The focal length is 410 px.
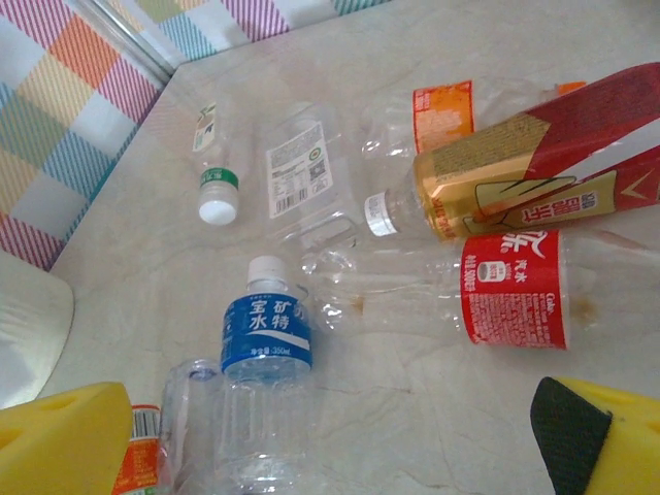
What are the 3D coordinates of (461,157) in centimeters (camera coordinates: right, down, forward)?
(8.1, -5.5, 24.1)

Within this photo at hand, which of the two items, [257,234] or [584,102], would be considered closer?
[584,102]

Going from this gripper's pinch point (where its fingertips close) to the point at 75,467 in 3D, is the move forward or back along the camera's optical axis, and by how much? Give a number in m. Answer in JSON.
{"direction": "back", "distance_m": 0.018}

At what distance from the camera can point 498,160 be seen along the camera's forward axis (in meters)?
0.227

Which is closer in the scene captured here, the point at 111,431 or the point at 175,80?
the point at 111,431

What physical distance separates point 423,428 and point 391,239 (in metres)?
0.132

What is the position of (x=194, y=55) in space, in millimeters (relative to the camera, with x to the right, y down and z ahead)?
(-239, -355, 737)

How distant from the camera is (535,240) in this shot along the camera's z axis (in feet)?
0.654

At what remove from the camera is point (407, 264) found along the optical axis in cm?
27.7

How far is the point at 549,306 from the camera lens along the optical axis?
0.186m

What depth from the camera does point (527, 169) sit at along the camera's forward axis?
21.9cm

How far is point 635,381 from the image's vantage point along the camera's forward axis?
7.90 inches

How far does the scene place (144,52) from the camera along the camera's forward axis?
2.507 feet

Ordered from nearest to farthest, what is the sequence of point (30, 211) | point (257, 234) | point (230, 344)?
point (230, 344) < point (257, 234) < point (30, 211)

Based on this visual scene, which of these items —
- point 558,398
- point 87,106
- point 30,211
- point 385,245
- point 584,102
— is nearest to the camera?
point 558,398

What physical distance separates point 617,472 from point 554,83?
1.049ft

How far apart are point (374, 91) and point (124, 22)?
1.849 ft

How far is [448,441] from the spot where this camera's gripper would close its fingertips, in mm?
173

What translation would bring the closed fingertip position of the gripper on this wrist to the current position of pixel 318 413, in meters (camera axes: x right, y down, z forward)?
(-0.006, 0.080, 0.190)

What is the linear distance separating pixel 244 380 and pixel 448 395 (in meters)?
0.128

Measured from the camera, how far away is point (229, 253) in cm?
41.9

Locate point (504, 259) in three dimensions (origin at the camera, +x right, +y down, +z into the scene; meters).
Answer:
(0.089, 0.005, 0.201)

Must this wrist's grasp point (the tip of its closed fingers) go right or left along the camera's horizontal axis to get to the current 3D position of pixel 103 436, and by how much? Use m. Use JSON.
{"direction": "left", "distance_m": 0.048}

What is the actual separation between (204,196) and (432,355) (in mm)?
270

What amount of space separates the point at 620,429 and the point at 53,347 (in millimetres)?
572

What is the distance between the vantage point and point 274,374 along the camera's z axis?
265 mm

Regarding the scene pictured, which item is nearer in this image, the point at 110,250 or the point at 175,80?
the point at 110,250
